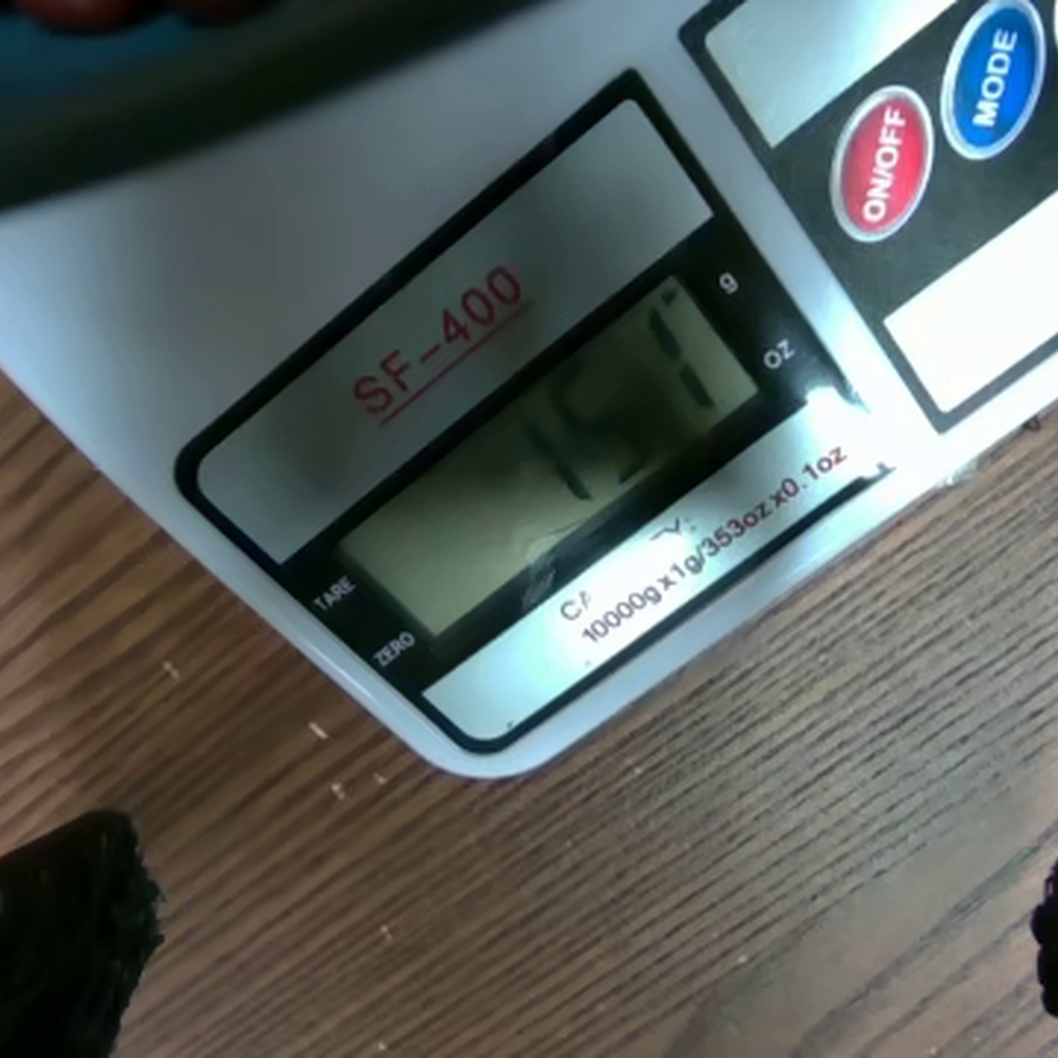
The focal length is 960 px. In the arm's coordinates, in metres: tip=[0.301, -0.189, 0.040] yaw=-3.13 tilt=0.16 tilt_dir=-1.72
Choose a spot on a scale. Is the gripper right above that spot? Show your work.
Scale: pixel (527, 348)
Spot straight below the gripper: (605, 707)
Gap right in the image ≈ -0.009 m
Gap up in the image ≈ 0.048 m
Image right, in the arm's axes = (cos(yaw), sin(yaw)) = (cos(-3.13), sin(-3.13)) = (-1.000, -0.012)
Image up, in the arm's axes = (-sin(yaw), cos(yaw)) = (0.012, -1.000)
Move = gap right × image right + gap up × image up = -0.009 × (-1.000, -0.012) + 0.048 × (0.012, -1.000) = (0.010, -0.048) m
New position = tip + move = (0.301, -0.189) + (0.010, -0.048) = (0.311, -0.237) m
Length of the move = √(0.010² + (-0.048)²) = 0.049 m
Lined up (within 0.02 m)? 0.049 ≥ 0.02, so no
